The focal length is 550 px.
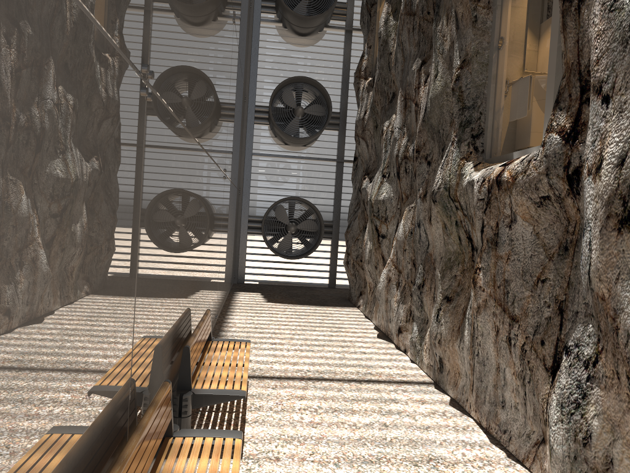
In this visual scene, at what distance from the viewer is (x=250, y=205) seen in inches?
600

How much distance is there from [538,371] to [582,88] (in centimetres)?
214

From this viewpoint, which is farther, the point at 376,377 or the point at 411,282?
the point at 411,282

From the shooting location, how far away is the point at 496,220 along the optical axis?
4.92 meters

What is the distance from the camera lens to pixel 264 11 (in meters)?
15.0

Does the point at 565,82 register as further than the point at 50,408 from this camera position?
Yes

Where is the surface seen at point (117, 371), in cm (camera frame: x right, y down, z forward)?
(-95, 65, 262)

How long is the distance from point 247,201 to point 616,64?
40.3ft

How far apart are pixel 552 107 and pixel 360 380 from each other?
3.71 metres

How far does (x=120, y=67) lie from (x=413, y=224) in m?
6.19

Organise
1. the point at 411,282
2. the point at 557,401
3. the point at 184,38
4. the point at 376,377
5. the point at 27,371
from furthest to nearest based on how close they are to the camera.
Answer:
the point at 411,282 > the point at 376,377 > the point at 184,38 > the point at 557,401 > the point at 27,371

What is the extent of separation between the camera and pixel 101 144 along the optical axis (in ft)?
7.06

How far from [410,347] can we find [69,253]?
6.28m

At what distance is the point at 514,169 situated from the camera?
4654 mm

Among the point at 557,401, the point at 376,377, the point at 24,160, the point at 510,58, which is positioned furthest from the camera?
the point at 376,377

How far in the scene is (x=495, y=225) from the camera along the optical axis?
4.92 meters

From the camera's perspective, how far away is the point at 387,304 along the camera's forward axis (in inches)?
349

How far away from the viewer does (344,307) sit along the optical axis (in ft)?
39.4

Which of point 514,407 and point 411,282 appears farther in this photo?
point 411,282

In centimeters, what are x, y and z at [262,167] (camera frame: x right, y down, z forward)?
(-145, -191, 1502)

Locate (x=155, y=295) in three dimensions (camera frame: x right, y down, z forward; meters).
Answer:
(-1.02, 0.38, 3.50)

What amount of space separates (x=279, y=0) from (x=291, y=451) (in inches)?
478

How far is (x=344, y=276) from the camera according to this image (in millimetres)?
15553
